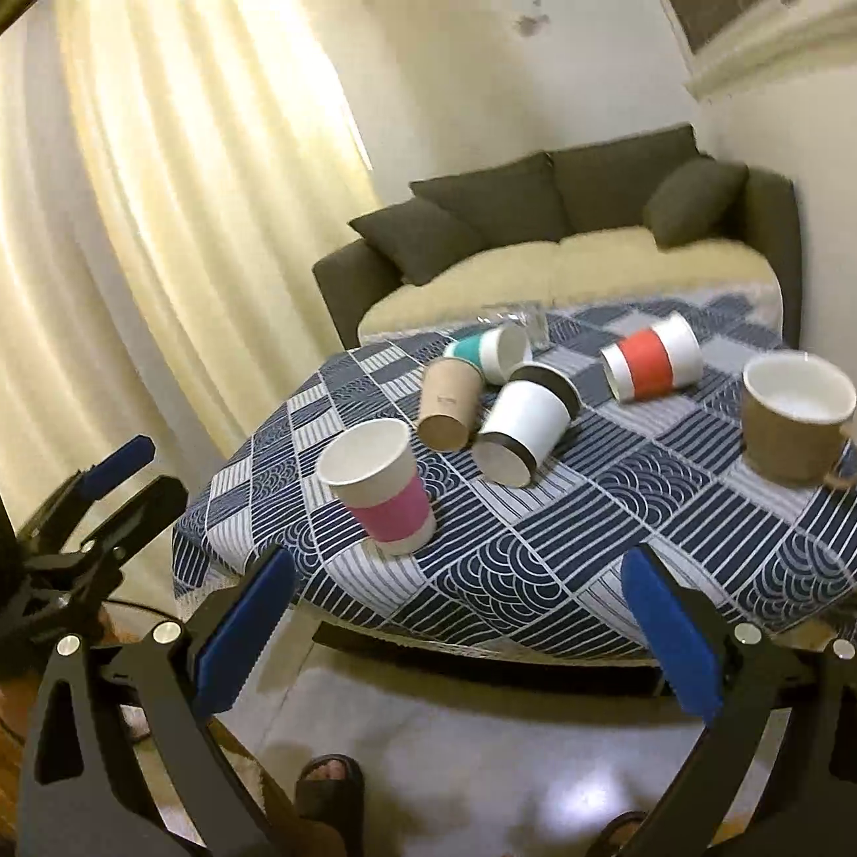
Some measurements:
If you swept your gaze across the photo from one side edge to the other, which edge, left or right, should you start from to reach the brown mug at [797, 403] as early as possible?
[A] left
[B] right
B

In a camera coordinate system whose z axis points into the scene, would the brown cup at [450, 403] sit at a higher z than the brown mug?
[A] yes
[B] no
A

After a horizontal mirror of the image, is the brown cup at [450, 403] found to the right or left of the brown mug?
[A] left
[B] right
B

